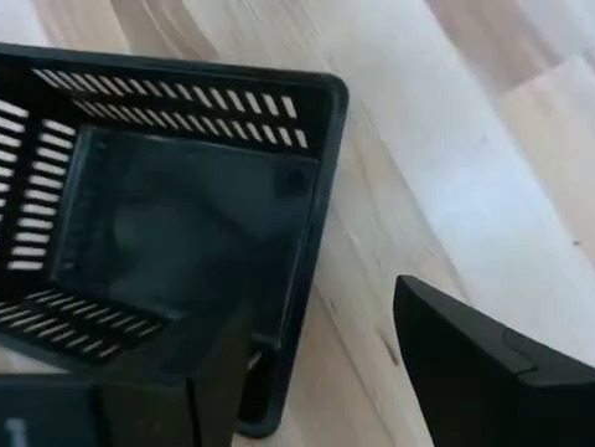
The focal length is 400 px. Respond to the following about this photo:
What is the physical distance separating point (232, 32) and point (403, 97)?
92 millimetres

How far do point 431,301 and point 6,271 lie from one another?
0.20m

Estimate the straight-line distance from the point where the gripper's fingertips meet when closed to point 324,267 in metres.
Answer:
0.07

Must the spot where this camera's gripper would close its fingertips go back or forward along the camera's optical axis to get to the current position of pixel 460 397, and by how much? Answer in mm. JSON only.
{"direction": "back", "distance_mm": 36}

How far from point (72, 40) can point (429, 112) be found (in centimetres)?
19.9

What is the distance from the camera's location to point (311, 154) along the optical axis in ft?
0.58

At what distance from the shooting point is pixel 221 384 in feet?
0.23

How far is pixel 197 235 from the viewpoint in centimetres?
19.1

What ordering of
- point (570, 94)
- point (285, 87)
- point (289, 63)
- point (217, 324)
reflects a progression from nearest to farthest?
1. point (217, 324)
2. point (285, 87)
3. point (570, 94)
4. point (289, 63)

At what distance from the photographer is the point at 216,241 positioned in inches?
7.41

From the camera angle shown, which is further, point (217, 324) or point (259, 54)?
point (259, 54)

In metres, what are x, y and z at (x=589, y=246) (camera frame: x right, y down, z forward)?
(0.110, 0.009, 0.155)

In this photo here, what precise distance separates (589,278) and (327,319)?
10.1 centimetres

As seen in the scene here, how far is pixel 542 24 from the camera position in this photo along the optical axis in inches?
6.60

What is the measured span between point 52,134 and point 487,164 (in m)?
0.21

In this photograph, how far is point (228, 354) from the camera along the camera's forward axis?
0.251ft

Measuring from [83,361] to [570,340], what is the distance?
0.18 meters

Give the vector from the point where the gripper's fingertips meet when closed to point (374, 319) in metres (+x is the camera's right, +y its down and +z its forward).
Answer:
(0.026, 0.021, 0.060)

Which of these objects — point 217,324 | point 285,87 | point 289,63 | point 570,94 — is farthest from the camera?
point 289,63

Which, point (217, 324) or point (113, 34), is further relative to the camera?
point (113, 34)

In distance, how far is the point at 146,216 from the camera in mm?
198

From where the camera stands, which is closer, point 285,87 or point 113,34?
point 285,87

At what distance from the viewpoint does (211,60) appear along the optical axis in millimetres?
201

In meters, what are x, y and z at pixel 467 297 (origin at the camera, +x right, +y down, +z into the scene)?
(0.068, 0.029, 0.162)

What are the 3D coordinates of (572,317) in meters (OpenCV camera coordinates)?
(0.103, 0.035, 0.154)

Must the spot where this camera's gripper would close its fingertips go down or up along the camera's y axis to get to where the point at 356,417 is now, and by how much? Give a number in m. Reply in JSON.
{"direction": "down", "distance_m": 0.061}

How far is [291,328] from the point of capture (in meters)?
0.13
